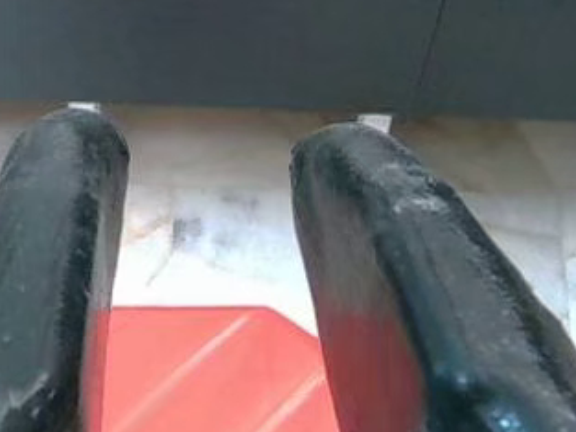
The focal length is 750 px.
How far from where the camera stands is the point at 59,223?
6.5 cm

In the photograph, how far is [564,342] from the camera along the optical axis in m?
0.068

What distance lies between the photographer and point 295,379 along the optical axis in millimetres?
367

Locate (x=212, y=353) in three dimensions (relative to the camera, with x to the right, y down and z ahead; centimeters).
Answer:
(-3.9, 6.9, 37.1)

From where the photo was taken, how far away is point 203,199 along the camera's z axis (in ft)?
3.529

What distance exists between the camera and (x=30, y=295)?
0.197ft

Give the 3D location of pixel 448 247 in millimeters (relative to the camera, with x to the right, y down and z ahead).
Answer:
(14, 3, 69)

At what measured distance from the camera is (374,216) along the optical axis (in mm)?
73

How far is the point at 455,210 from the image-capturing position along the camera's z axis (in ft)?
0.249

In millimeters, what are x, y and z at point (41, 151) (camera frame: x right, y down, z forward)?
(-27, -7, 76)

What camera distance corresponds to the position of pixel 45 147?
0.077 m

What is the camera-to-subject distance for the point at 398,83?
2.913 ft
